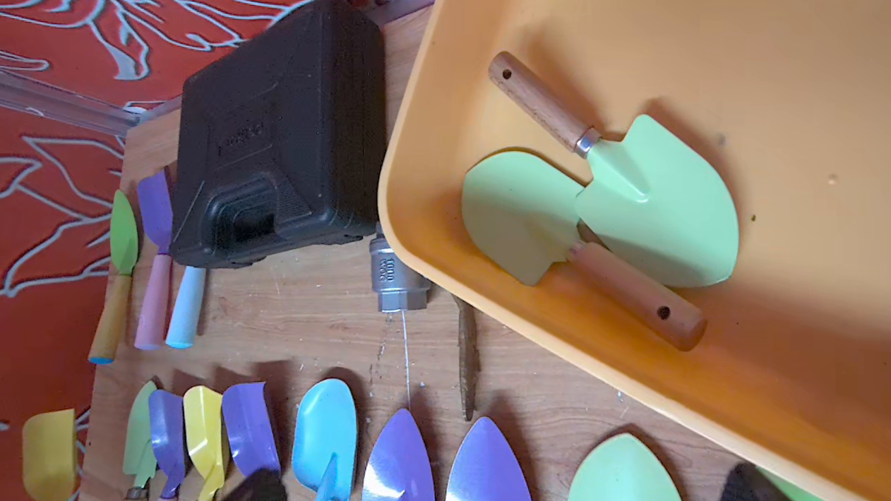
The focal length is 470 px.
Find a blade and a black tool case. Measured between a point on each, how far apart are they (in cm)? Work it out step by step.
Blade: at (154, 187), depth: about 59.0 cm
Black tool case: at (286, 107), depth: about 39.6 cm
Gap in the image plane: about 25.8 cm
Depth gap = 59.0 - 39.6 = 19.4 cm
Straight-line distance = sqrt(gap in the image plane^2 + depth gap^2) = sqrt(25.8^2 + 19.4^2) = 32.3 cm
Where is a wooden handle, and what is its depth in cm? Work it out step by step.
Location: (667, 313)
Opposite edges: (573, 246), (701, 337)
Size in pixels = sqrt((701 - 573)^2 + (337 - 246)^2) = 157 px
Actual size: about 8.8 cm
Distance from the camera = focal length * actual size / size in pixels = 470 * 8.8 / 157 = 26.3 cm
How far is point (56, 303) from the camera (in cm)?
65.0
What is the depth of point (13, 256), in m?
0.617
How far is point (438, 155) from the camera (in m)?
0.339
